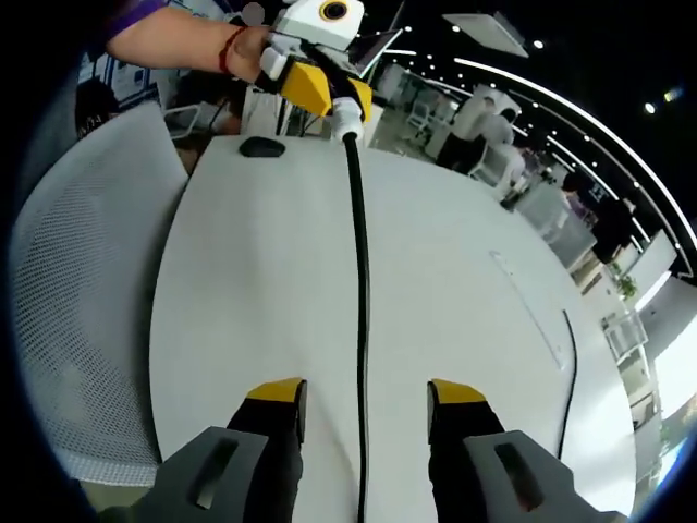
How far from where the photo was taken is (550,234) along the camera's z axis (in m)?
0.809

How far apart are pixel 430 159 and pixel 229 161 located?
13.168 feet

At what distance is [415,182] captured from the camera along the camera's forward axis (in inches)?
21.85

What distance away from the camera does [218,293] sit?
0.197 meters

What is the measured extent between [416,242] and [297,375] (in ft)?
0.900

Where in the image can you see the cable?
(363,294)

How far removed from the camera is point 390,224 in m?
0.375

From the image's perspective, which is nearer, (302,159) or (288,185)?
(288,185)

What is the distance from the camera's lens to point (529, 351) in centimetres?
29.0

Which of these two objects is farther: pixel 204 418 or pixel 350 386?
pixel 350 386

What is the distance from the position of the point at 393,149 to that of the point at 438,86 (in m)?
2.447

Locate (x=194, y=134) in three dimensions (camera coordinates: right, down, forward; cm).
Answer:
(-100.7, -83.6, 94.9)

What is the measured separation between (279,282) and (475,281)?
305mm

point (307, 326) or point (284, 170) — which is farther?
point (284, 170)

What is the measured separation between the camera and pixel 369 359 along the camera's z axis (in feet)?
0.686

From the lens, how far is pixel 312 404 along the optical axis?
0.163m

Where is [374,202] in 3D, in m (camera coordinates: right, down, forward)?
(0.027, -0.126, 0.406)

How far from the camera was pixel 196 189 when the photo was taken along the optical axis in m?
0.281
